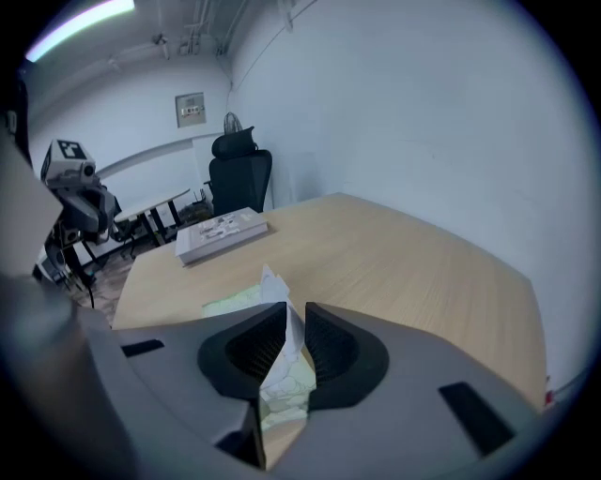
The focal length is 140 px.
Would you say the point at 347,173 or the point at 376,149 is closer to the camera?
the point at 376,149

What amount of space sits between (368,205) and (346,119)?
47.1 cm

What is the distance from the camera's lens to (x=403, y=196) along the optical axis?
524 mm

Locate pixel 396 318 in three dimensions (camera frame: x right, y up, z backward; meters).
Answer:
(0.163, -0.138, -0.187)

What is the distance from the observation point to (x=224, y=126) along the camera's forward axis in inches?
45.86

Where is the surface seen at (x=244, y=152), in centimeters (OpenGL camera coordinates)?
(-31.5, 48.7, -73.5)

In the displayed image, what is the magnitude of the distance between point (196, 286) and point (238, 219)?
0.25 metres

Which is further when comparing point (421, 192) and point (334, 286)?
point (421, 192)

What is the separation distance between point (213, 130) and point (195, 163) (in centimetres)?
63.7

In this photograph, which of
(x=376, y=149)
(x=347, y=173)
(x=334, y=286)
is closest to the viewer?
(x=334, y=286)

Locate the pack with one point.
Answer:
[283, 393]

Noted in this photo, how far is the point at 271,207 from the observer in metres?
1.76

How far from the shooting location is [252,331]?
0.216 ft

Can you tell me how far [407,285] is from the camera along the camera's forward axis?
9.35 inches

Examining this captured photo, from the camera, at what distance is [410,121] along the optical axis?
1.232ft

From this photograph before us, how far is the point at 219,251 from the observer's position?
1.185 feet

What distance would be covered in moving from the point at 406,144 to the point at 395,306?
0.60 metres

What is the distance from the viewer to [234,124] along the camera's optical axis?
3.067ft
